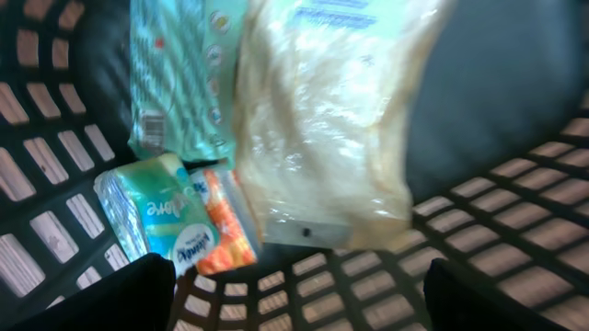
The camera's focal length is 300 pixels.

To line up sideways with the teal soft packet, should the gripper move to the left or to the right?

left

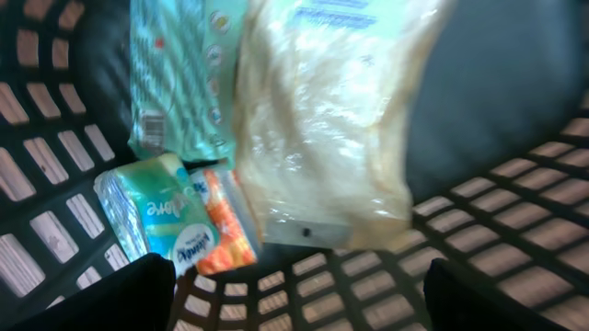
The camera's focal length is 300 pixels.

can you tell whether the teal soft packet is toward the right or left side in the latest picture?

left

